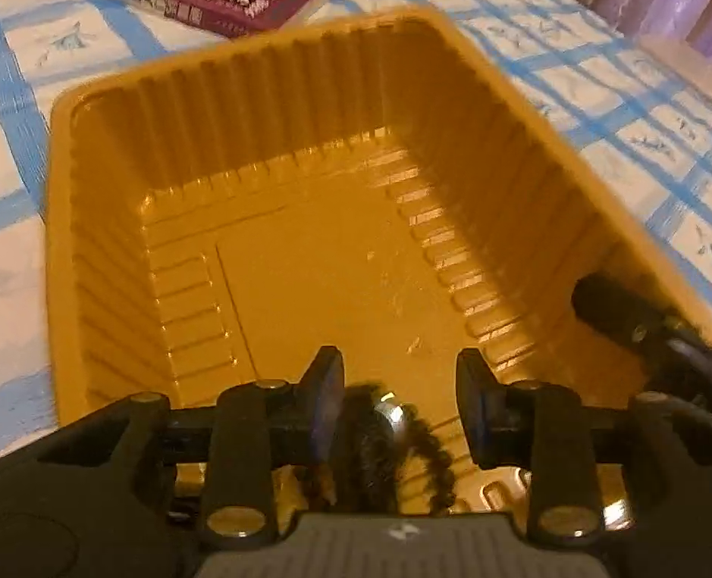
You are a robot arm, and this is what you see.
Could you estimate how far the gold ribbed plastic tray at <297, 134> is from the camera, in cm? 29.8 cm
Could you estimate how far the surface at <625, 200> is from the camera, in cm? 43.1 cm
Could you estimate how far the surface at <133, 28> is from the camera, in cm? 39.6 cm
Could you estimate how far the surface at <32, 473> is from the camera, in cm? 6.8 cm
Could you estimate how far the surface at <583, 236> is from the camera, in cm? 20.7 cm
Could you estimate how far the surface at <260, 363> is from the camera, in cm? 23.7 cm
